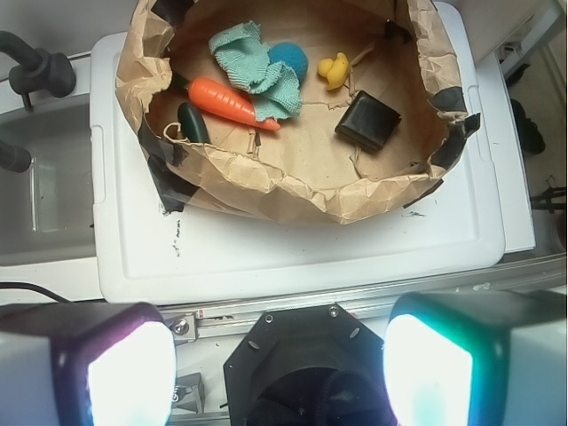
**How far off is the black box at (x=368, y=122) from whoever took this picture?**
28 centimetres

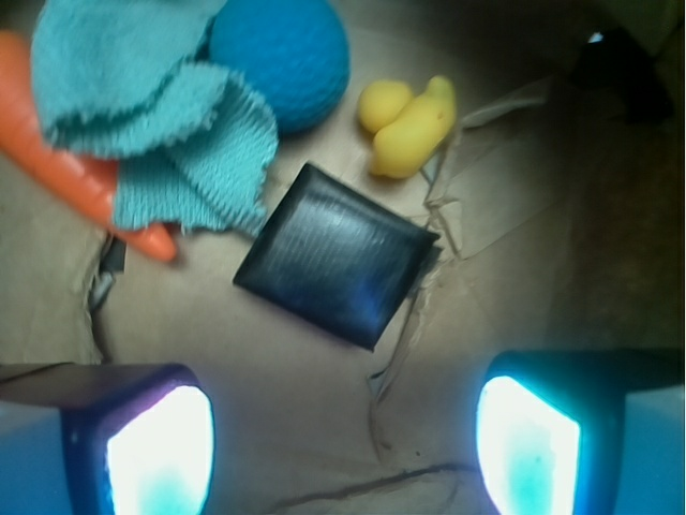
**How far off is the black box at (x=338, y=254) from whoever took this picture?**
11 centimetres

